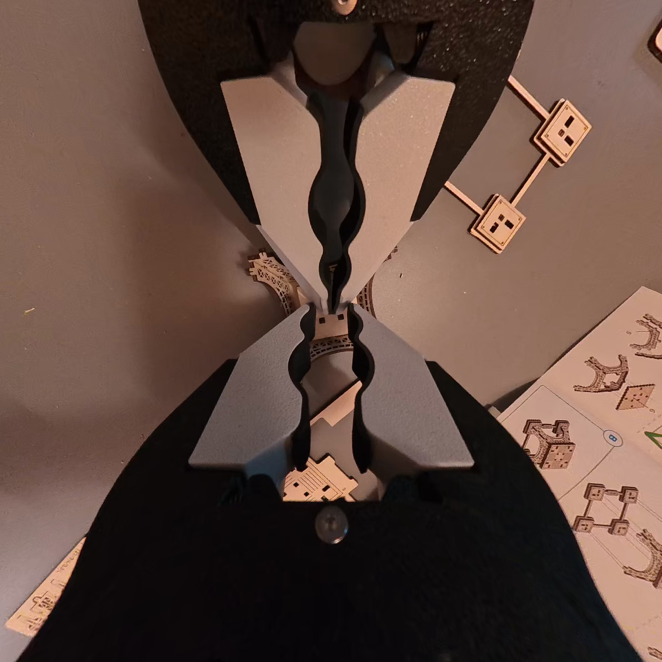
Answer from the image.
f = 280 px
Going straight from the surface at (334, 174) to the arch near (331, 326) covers 83 mm.
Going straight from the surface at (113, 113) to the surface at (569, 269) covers 271 mm.
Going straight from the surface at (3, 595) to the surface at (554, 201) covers 435 mm.
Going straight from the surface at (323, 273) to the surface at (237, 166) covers 55 mm.
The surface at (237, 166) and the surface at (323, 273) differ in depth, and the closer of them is the surface at (237, 166).
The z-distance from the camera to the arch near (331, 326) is 161 mm.
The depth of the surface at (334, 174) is 152 mm.
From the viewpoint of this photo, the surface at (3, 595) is 184 mm away.
